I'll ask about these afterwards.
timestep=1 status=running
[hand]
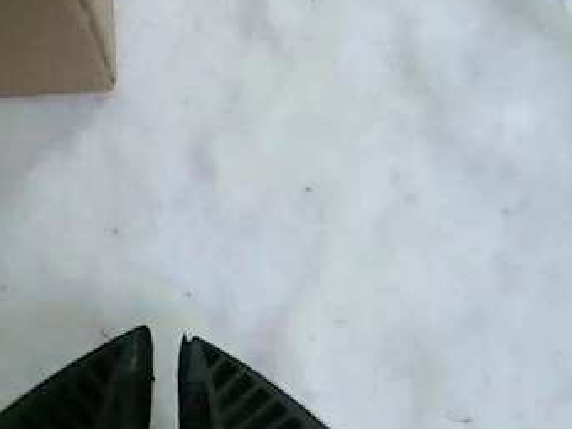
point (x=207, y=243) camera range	0.157 meters
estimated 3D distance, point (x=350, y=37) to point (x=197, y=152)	0.042 meters
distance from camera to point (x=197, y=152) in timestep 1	0.160 meters
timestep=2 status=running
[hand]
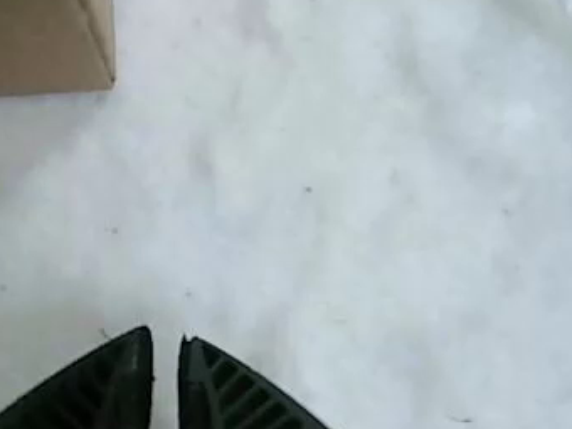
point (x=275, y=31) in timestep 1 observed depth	0.171 meters
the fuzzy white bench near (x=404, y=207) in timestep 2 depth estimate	0.161 meters
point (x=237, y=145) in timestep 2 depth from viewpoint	0.161 meters
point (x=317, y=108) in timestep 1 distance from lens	0.165 meters
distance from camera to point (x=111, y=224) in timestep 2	0.156 meters
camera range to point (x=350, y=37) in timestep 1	0.171 meters
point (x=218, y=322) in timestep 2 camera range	0.153 meters
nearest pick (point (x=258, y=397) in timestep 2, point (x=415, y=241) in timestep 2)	point (x=258, y=397) in timestep 2
